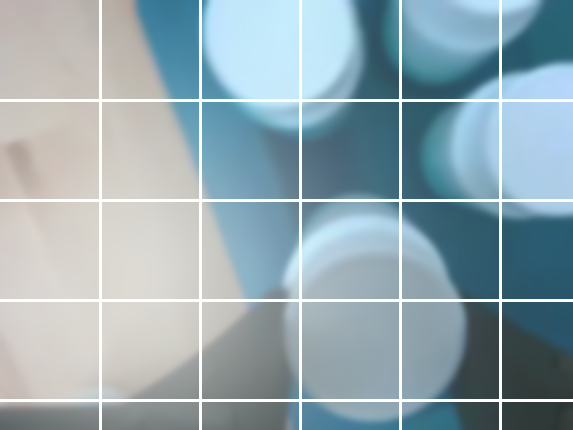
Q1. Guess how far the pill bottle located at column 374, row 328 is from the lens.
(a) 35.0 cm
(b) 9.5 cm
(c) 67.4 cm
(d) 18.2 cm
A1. (b)

